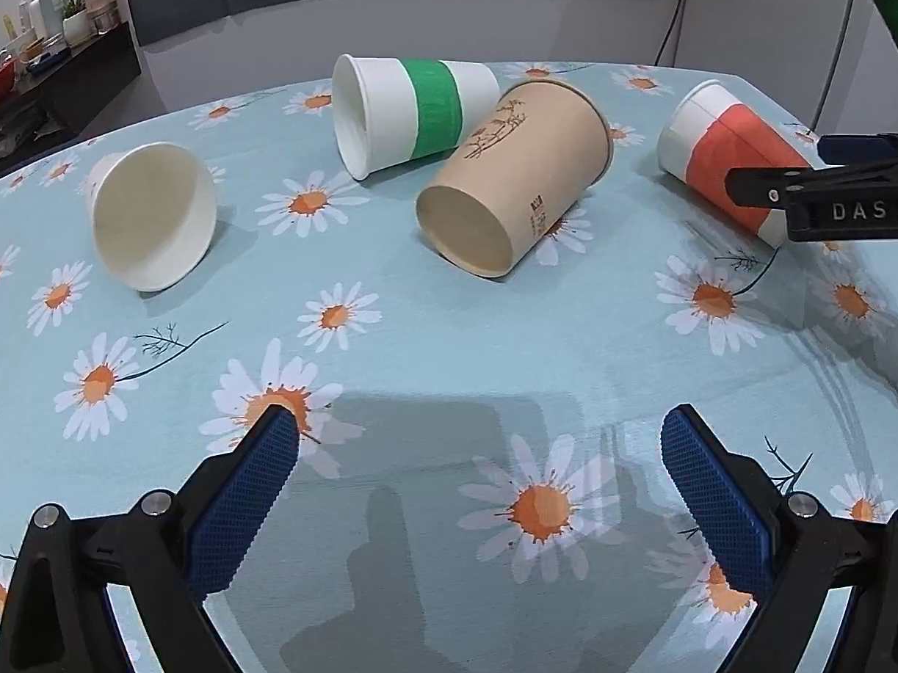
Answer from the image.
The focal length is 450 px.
### To slide the plain white cup @ (x=150, y=196) to the horizontal centre of the photo, which way should it move, left or right?
right

### If the two vertical halves of the frame changed places, would the plain white cup @ (x=150, y=196) be found to the right of the centre line?
yes

